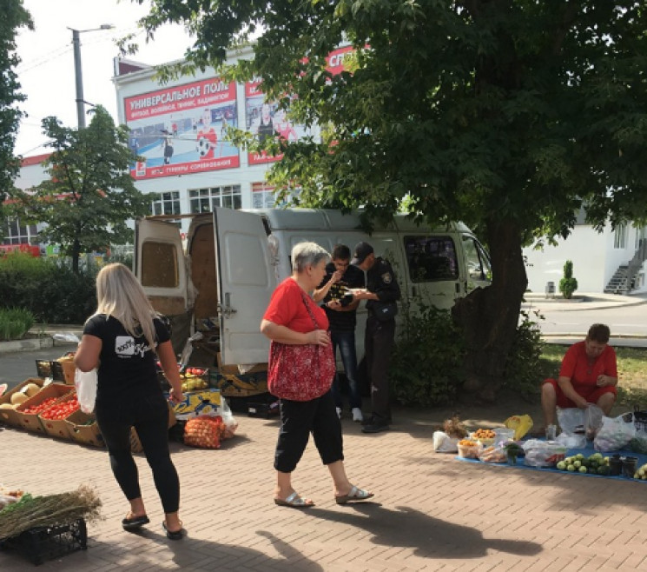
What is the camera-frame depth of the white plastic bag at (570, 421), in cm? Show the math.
Edges: (557, 421), (584, 421)
Physical size parallel to the image plane ≈ 26.4 cm
Apparent size = 584 - 557 = 27 px
Focal length ≈ 650 px
Depth = focal length * physical size / apparent size = 650 * 26.4 / 27 = 635.6 cm
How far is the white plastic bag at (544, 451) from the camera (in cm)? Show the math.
Edges: (522, 448), (566, 452)
Physical size parallel to the image plane ≈ 38.4 cm
Apparent size = sqrt((566 - 522)^2 + (452 - 448)^2) = 44 px
Depth = focal length * physical size / apparent size = 650 * 38.4 / 44 = 567.3 cm
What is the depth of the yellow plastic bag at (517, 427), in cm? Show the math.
Edges: (506, 428), (528, 415)
Physical size parallel to the image plane ≈ 25.4 cm
Apparent size = sqrt((528 - 506)^2 + (428 - 415)^2) = 26 px
Depth = focal length * physical size / apparent size = 650 * 25.4 / 26 = 635.0 cm
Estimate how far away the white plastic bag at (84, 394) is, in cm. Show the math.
Edges: (87, 371), (87, 413)
Physical size parallel to the image plane ≈ 26.6 cm
Apparent size = 413 - 371 = 42 px
Depth = focal length * physical size / apparent size = 650 * 26.6 / 42 = 411.7 cm
